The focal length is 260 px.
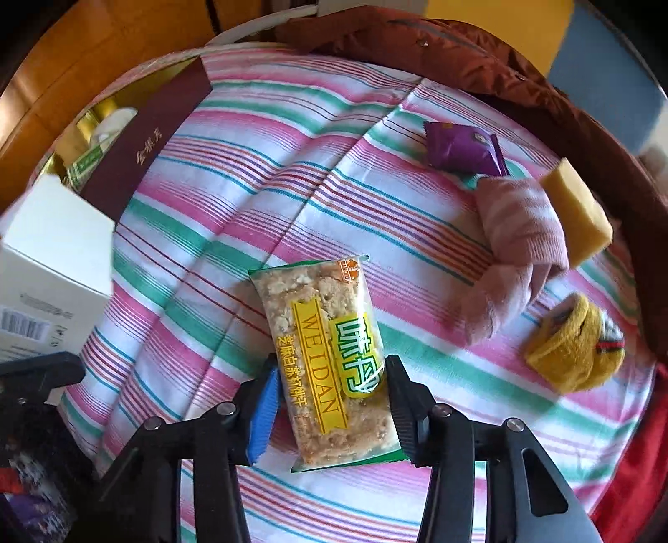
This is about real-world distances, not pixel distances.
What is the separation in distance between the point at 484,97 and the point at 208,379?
37.7 cm

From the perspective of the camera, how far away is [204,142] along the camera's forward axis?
185 mm

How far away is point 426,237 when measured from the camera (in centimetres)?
15.3

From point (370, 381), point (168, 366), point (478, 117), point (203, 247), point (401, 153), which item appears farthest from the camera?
point (478, 117)

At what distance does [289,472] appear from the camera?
0.12 meters

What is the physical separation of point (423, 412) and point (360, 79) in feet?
1.00

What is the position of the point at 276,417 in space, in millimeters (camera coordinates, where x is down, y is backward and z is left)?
(67, -125, 31)

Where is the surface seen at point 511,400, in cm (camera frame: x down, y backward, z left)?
(6.9, -12.5, -11.4)

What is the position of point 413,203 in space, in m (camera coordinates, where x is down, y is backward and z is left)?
(-0.060, -0.160, -0.054)

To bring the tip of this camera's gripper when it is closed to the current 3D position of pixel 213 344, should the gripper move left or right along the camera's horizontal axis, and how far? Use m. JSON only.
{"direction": "left", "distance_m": 0.070}

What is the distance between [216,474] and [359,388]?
72 mm

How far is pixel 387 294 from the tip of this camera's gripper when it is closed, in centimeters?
4.8

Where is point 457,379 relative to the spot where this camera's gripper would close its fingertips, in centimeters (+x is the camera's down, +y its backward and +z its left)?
(1.3, -0.2, -7.1)

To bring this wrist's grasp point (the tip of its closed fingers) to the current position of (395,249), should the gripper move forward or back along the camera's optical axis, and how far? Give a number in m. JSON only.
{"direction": "forward", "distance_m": 0.022}

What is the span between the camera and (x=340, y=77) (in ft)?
0.70

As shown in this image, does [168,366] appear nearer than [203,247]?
Yes

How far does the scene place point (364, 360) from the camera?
0.11 meters

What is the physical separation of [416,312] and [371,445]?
7.6 cm

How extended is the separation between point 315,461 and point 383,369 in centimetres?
5.5

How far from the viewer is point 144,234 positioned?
160 millimetres

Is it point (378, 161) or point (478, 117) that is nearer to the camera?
point (378, 161)

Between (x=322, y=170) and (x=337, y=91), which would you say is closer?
(x=322, y=170)

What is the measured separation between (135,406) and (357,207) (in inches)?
7.95

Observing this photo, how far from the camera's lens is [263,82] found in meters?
0.21

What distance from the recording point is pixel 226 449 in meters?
0.06

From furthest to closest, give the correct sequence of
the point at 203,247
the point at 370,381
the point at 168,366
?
the point at 203,247, the point at 168,366, the point at 370,381

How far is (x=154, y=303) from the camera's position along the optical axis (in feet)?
0.47
